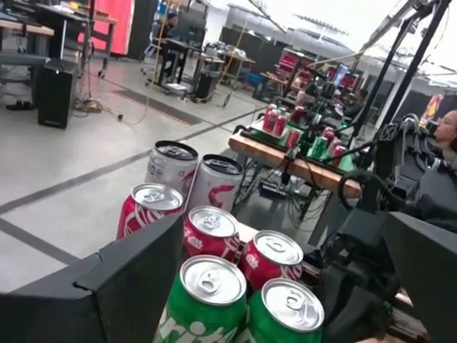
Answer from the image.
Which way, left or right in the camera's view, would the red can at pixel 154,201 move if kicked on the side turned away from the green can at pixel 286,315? right
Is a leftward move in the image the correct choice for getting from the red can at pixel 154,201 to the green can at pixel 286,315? no
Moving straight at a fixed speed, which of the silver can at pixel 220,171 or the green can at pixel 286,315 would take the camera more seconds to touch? the silver can
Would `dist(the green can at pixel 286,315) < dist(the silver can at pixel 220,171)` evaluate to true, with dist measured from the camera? yes
